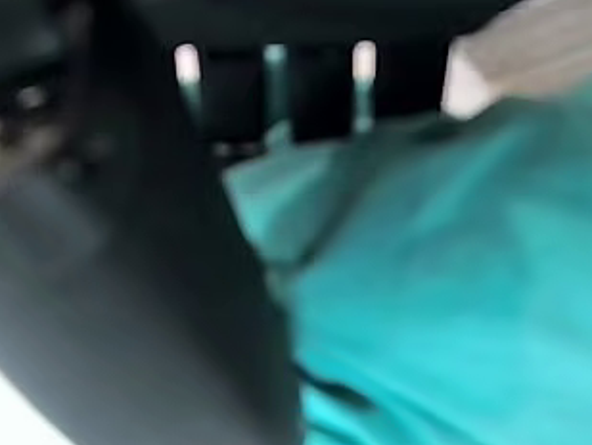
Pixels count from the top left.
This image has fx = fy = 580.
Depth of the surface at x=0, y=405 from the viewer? 172 millimetres
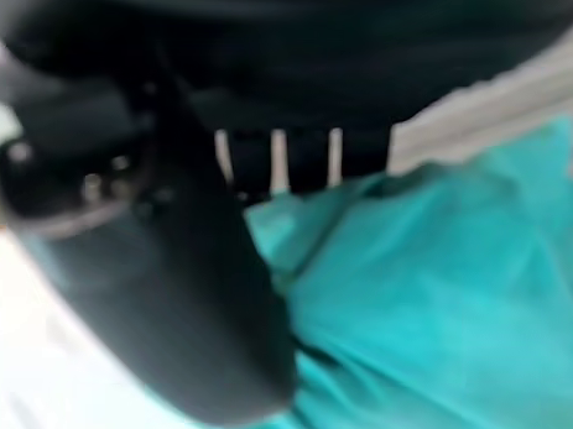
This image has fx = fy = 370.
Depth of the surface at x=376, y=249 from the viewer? 102 millimetres
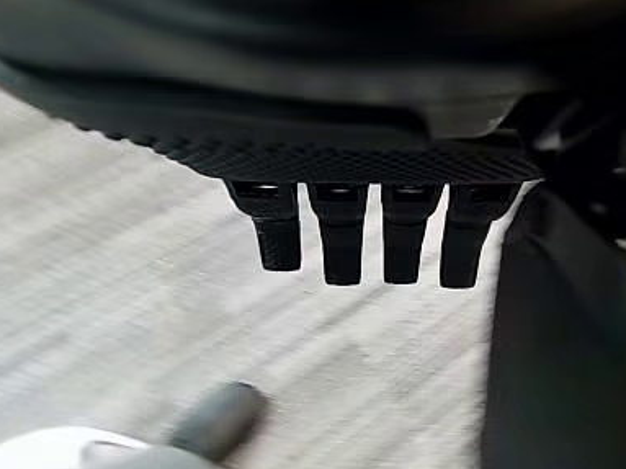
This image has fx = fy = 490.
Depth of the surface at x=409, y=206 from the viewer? 138 millimetres
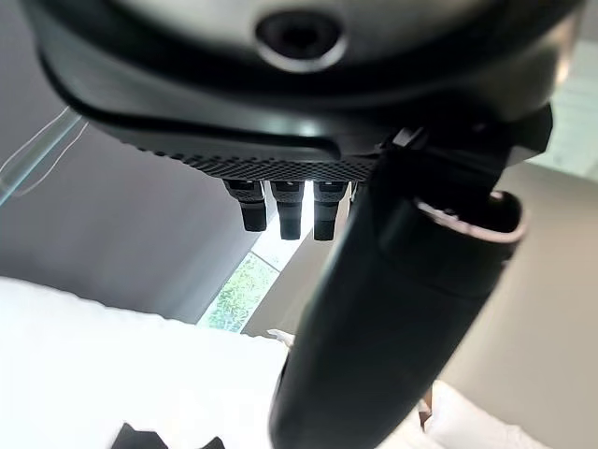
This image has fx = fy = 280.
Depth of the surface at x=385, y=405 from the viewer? 71 millimetres
